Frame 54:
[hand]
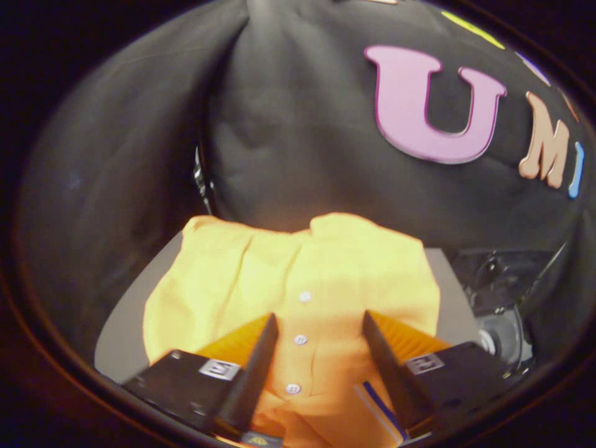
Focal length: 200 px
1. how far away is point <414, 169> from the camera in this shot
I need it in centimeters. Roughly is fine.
Point <414, 169> has a depth from the camera of 39 cm.
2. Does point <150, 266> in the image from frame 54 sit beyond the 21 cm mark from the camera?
Yes.
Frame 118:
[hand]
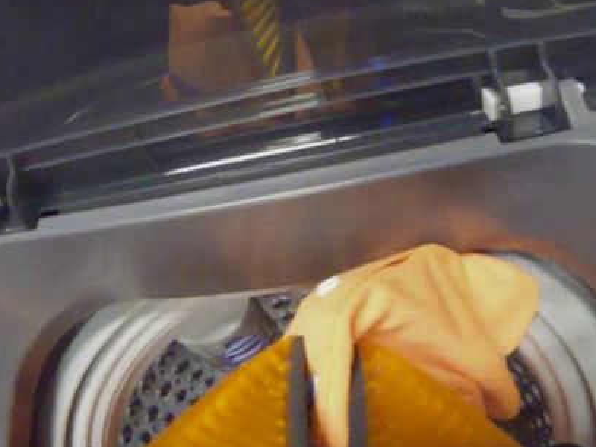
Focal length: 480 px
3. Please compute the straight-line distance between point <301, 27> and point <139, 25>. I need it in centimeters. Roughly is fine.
The real-world distance between point <301, 27> and point <139, 25> is approximately 6 cm.
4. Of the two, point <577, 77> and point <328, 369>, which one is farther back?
Of the two, point <577, 77> and point <328, 369>, the farther is point <577, 77>.
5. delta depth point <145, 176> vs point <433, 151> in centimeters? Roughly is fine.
The depth gap between point <433, 151> and the farther point <145, 176> is 3 cm.
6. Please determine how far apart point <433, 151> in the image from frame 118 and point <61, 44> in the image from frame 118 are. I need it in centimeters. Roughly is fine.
The direct distance between point <433, 151> in the image from frame 118 and point <61, 44> in the image from frame 118 works out to 16 cm.
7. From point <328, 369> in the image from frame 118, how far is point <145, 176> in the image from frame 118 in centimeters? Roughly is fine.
The straight-line distance between point <328, 369> in the image from frame 118 and point <145, 176> in the image from frame 118 is 14 cm.
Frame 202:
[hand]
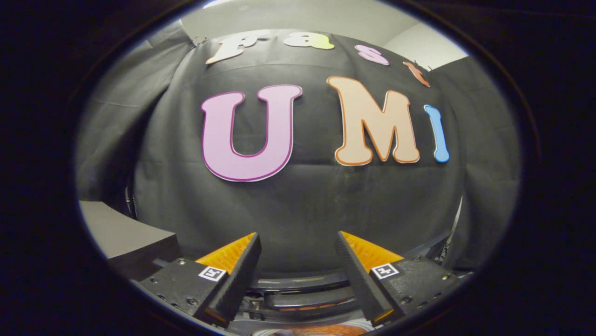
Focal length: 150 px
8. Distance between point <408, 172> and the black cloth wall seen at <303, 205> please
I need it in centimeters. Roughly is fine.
The 3D distance between point <408, 172> and the black cloth wall seen at <303, 205> comes to 38 cm.
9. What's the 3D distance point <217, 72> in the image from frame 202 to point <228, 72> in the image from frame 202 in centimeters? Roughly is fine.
The distance from point <217, 72> in the image from frame 202 to point <228, 72> in the image from frame 202 is 6 cm.
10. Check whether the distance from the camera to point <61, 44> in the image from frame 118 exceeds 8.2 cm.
Yes.
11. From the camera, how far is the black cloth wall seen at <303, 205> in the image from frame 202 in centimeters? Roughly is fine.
The image puts the black cloth wall seen at <303, 205> in the image from frame 202 at a depth of 39 cm.
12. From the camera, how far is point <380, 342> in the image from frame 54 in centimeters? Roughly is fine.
The depth of point <380, 342> in the image from frame 54 is 9 cm.
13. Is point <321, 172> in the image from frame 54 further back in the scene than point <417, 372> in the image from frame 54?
Yes.
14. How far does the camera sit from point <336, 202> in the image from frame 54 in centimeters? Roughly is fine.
The camera depth at point <336, 202> in the image from frame 54 is 49 cm.
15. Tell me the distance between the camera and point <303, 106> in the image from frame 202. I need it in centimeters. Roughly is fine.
The camera is separated from point <303, 106> in the image from frame 202 by 39 cm.
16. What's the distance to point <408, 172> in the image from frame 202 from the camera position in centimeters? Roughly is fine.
Along the camera's viewing axis, point <408, 172> in the image from frame 202 is 44 cm out.
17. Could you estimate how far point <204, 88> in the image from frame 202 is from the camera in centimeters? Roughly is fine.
The image puts point <204, 88> in the image from frame 202 at a depth of 36 cm.
